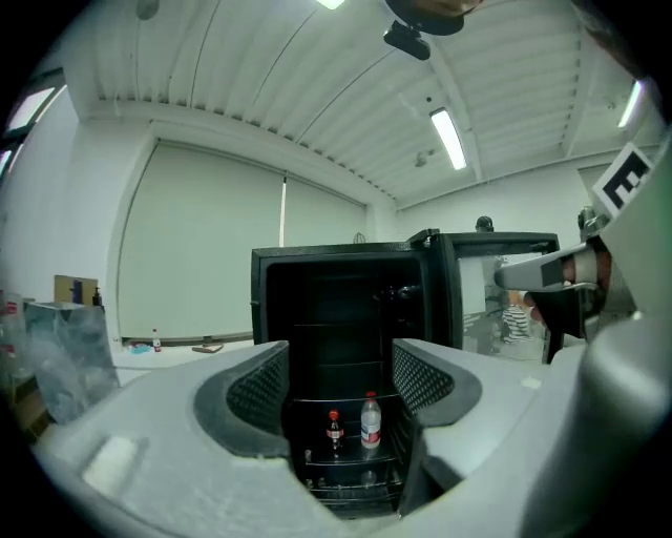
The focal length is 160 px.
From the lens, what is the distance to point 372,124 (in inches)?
62.92

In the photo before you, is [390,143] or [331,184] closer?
[390,143]

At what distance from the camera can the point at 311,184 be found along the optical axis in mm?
2328

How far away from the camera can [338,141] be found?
1890mm

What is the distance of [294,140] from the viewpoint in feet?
5.952

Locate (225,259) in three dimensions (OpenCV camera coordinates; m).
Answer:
(-1.186, -0.068, 1.467)

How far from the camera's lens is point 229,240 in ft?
4.946

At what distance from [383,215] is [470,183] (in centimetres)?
195.5

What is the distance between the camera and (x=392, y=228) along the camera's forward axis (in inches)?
134.29

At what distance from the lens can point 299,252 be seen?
31.3 centimetres

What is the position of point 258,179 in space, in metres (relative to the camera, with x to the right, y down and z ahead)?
(-1.022, -1.117, 1.782)

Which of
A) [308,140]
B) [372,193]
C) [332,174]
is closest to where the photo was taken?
[308,140]

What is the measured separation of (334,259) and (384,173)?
299.8 cm

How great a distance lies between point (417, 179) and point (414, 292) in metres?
3.303

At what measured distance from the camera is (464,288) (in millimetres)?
262

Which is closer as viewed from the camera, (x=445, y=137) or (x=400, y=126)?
(x=445, y=137)

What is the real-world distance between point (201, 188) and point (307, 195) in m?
1.414
